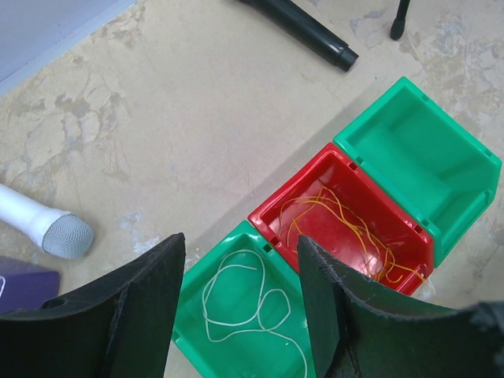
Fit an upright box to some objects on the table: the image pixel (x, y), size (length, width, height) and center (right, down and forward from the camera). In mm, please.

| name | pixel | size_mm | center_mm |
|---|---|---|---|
| green plastic bin | [445, 178] | [172, 123, 81] | [184, -17, 352] |

